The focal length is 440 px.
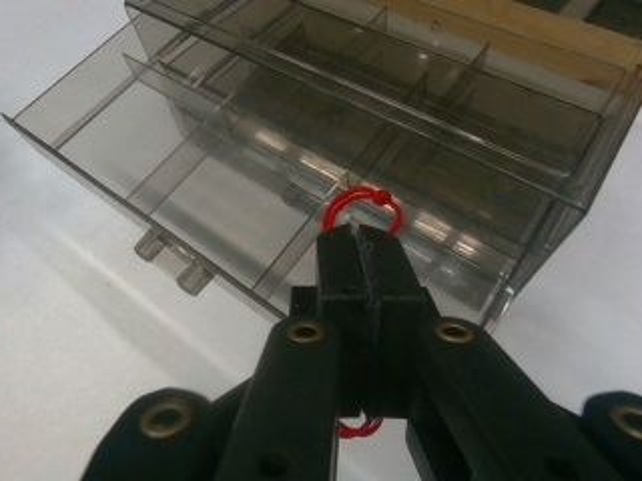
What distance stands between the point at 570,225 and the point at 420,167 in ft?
0.20

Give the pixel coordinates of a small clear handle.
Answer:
(171,263)

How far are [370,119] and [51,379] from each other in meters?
0.21

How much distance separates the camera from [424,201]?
19.5cm

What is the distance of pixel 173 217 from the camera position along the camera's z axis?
277mm

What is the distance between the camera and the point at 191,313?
0.24m

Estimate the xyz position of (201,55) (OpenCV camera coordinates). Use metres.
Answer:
(-0.059, -0.092, 0.214)

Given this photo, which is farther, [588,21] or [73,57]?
[73,57]

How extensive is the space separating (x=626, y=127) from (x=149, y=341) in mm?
240

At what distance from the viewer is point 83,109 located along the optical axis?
0.22 m

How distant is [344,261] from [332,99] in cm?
11.0

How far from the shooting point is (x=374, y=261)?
0.309 feet

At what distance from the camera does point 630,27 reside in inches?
7.83

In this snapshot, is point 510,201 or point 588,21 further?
point 588,21

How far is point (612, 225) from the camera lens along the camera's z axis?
25.6 cm

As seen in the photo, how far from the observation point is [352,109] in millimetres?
180

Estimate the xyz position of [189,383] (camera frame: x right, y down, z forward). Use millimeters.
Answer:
(-68, 74, 224)

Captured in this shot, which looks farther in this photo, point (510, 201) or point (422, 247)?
point (422, 247)
